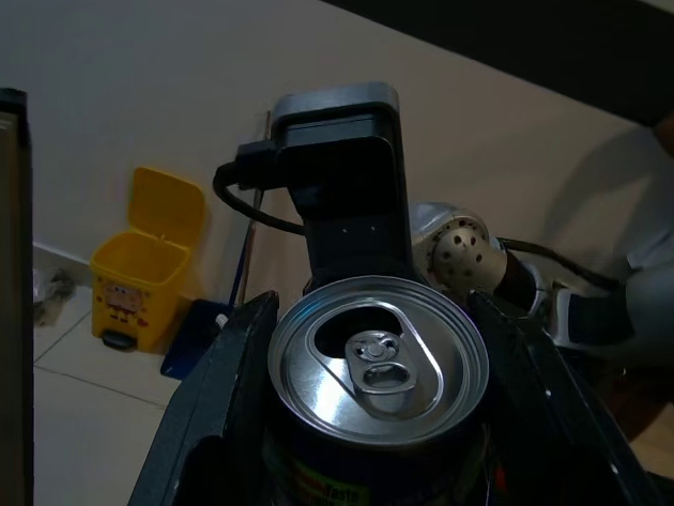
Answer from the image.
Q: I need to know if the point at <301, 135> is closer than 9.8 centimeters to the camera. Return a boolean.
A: False
